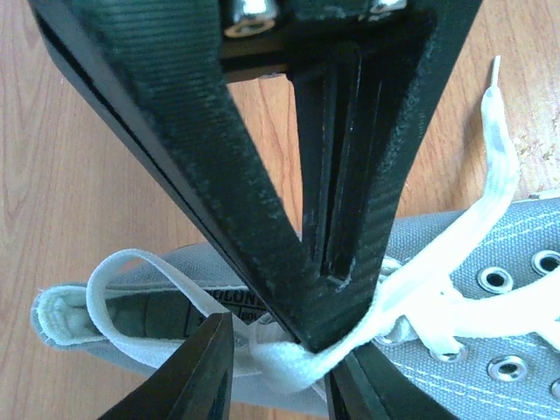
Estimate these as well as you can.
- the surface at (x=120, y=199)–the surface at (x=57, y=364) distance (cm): 10.0
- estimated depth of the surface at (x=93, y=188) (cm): 21.4
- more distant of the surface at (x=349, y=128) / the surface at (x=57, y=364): surface at (x=57, y=364)
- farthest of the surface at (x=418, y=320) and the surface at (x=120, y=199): surface at (x=120, y=199)
